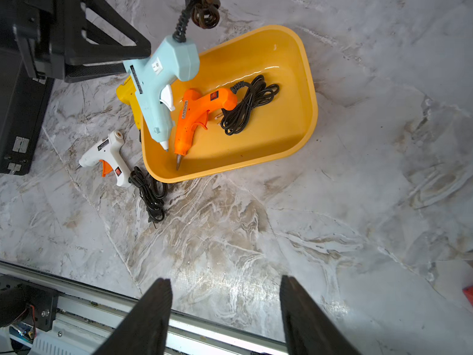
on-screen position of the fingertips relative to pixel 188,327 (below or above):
Above.
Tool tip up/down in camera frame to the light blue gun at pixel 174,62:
Up.
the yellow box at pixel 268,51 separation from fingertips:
11.8 inches.
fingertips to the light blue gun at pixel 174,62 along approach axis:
5.0 inches.
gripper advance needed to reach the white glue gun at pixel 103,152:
11.9 inches.
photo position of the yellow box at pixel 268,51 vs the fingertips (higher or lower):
Higher.
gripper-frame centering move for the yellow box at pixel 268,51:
2.3 inches right, then 4.0 inches up.
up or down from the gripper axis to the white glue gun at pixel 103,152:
Down.
